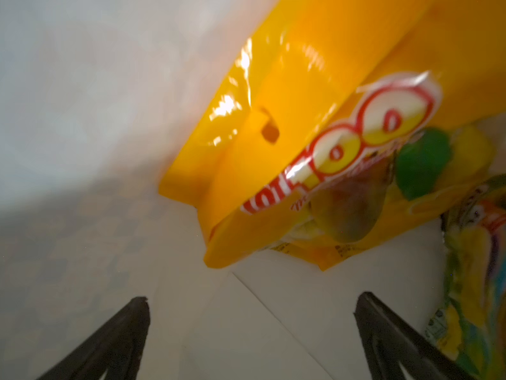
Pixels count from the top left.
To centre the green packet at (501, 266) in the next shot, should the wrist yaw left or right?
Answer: Right.
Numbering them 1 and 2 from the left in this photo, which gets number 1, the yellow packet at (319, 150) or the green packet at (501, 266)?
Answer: The yellow packet.
